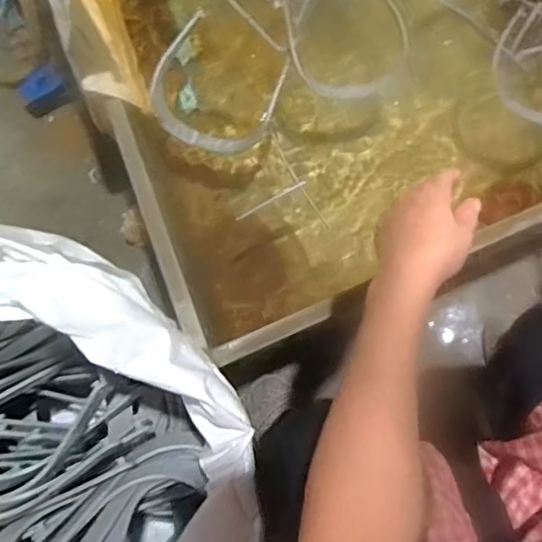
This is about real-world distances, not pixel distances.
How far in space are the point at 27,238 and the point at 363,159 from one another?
54.3 centimetres

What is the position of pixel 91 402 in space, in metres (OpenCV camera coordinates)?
(-0.162, 0.119, 0.558)

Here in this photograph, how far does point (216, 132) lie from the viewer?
0.889 m

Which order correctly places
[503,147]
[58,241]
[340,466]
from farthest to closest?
[503,147] > [58,241] > [340,466]

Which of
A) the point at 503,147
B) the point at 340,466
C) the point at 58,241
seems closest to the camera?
the point at 340,466

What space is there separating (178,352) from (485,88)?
0.637 metres

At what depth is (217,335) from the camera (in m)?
0.817

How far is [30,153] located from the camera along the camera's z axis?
1059 millimetres

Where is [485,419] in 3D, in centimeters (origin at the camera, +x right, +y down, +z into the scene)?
(20.6, 13.8, 50.3)

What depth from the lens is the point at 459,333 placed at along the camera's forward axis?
0.840 m

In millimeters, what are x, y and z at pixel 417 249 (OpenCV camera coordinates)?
(111, -17, 390)

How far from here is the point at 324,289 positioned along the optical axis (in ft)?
2.725

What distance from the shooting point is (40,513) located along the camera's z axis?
1.995 ft

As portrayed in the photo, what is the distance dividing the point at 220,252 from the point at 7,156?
46.9 cm

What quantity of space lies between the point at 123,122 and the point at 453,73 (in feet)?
1.642

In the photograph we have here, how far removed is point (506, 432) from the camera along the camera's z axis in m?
0.498

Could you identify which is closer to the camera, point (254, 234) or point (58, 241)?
point (58, 241)

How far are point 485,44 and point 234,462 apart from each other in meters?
0.689

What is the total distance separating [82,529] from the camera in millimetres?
547

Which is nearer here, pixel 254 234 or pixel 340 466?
pixel 340 466

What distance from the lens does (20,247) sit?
461 millimetres

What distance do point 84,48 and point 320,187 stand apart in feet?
1.286

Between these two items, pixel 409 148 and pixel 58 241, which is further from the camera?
pixel 409 148
